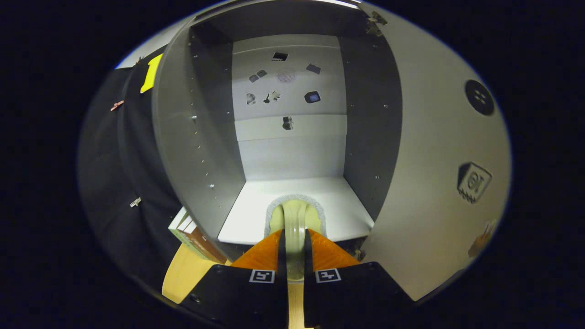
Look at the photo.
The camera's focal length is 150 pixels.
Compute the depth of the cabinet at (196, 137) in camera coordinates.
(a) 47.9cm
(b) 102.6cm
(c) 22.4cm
c
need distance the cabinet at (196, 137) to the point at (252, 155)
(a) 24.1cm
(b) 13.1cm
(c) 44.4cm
a
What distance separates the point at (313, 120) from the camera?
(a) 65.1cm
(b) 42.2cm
b
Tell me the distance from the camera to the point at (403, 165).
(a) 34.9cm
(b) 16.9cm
b
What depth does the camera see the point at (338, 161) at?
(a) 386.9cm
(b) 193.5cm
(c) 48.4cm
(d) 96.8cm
c
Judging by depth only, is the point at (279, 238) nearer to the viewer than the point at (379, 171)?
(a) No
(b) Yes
b
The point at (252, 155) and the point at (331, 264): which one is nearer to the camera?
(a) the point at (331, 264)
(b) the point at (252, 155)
a
